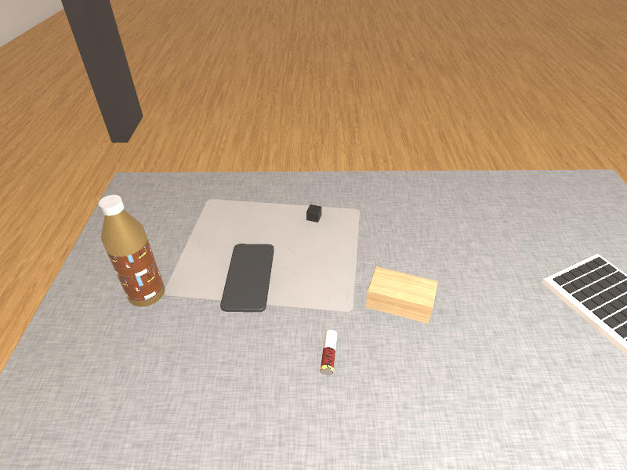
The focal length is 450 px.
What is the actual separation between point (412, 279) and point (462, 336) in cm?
11.3

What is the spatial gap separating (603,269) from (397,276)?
1.182 feet

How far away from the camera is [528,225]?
86.4cm

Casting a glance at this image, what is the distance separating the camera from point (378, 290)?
69.2cm

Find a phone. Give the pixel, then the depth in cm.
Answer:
(248, 278), 75.6 cm

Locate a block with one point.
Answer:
[313, 213]

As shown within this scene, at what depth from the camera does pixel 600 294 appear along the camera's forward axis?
0.714 metres

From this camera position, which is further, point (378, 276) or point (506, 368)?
point (378, 276)

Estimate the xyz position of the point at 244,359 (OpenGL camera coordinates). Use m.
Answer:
(-0.100, -0.181, -0.653)

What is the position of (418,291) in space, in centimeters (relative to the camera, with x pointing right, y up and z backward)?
(16.1, -8.6, -69.0)

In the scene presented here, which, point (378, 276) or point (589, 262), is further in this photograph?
point (589, 262)

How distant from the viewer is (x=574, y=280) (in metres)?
0.741

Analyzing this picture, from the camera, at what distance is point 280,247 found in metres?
0.824

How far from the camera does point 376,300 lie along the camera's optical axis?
0.700m

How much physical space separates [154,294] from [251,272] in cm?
15.9

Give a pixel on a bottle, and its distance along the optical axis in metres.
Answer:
[130,253], 0.647 metres

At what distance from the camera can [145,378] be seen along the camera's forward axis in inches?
24.84

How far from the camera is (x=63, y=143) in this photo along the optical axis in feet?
7.733

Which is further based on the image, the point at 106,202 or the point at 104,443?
the point at 106,202

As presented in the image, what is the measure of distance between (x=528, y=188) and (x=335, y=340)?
57.6 centimetres

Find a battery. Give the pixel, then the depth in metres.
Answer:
[328, 352], 0.638 metres
